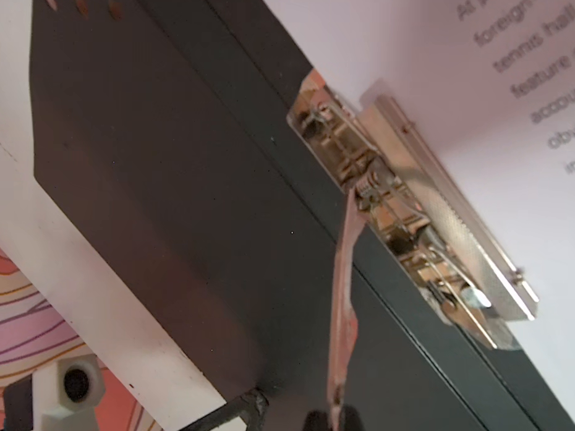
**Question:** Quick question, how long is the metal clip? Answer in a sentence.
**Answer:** Taking its longest dimension, the metal clip measures about 9.2 cm.

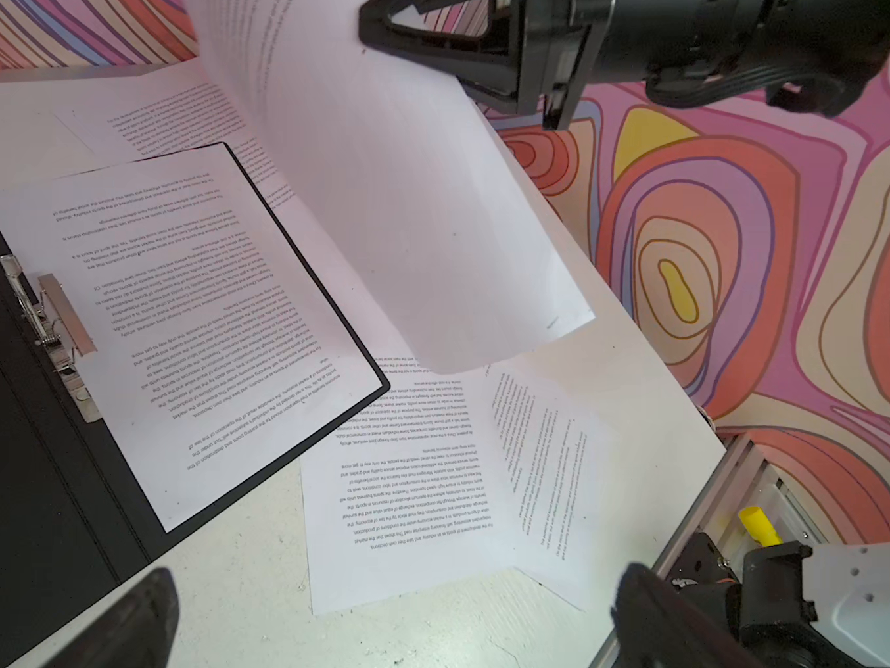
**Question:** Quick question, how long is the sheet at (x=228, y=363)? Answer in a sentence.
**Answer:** Taking its longest dimension, the sheet at (x=228, y=363) measures about 29.8 cm.

